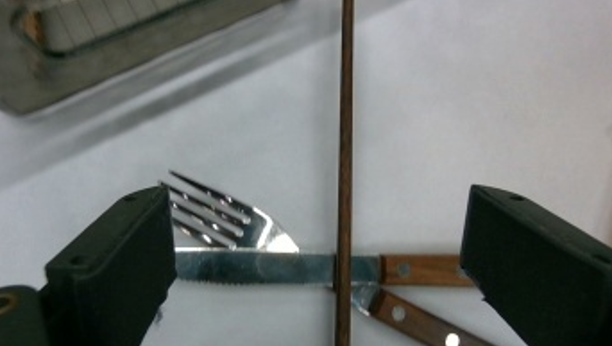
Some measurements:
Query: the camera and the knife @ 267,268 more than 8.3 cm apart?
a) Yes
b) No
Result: a) Yes
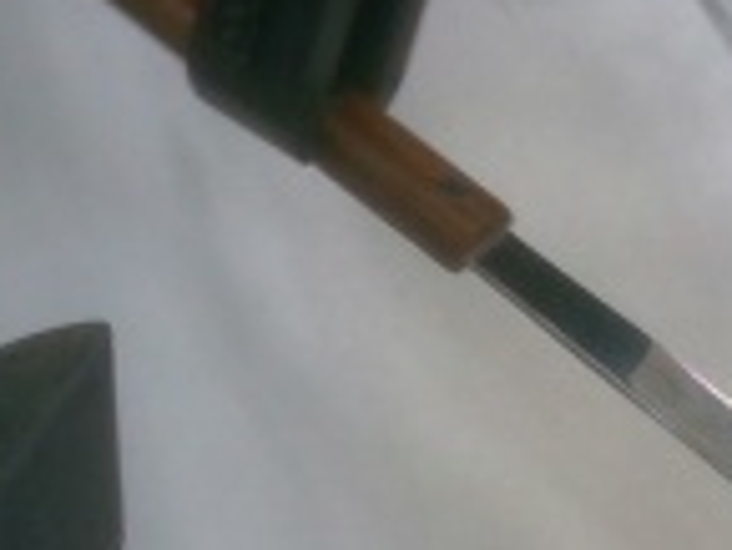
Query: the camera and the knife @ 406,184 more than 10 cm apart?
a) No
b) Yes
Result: b) Yes
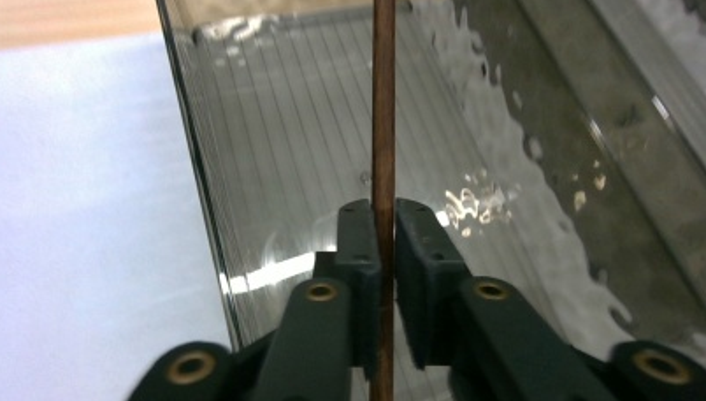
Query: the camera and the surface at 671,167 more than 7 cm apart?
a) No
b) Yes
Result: b) Yes
